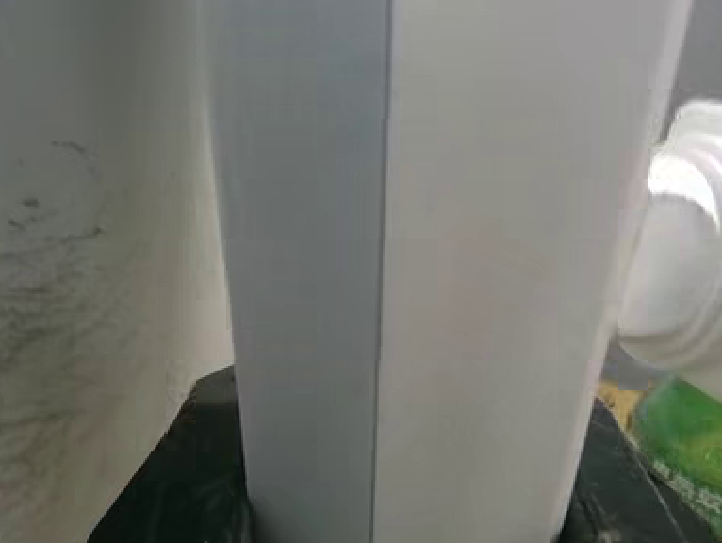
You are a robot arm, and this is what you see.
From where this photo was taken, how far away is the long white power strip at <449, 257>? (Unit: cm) It's 5.4 centimeters away.
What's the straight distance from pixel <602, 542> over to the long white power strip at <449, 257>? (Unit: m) I'd say 0.027 meters.
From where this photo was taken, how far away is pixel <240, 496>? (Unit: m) The camera is 0.064 meters from pixel <240, 496>.
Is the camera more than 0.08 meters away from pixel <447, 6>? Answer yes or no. no
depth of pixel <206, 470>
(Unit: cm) It's about 6.7 centimeters away.
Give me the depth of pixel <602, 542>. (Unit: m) Pixel <602, 542> sits about 0.060 meters away.
